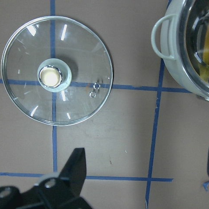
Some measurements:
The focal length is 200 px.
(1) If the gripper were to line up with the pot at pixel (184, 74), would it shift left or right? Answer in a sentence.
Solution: In this image, the pot at pixel (184, 74) sits on the gripper's right.
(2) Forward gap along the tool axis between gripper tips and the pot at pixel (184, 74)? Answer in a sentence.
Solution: Along the gripper's pointing direction, the pot at pixel (184, 74) lies ahead of the fingertips by 18.4 centimetres.
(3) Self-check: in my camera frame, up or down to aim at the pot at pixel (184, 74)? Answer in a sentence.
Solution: For the jaws to point directly at the pot at pixel (184, 74), the camera frame direction is up.
